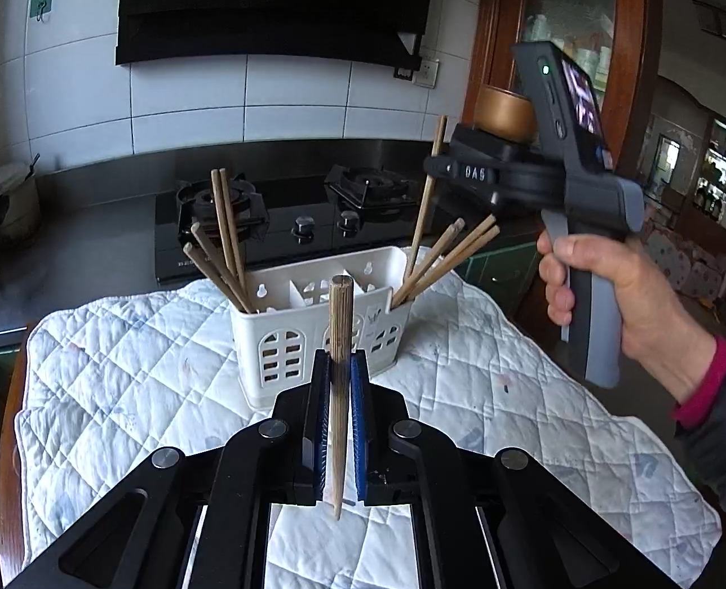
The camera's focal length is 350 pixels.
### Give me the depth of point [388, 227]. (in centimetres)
81.3 centimeters.

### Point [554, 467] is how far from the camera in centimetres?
33.0 centimeters.

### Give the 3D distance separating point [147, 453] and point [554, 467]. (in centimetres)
45.0 centimeters.

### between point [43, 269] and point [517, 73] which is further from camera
Point [517, 73].

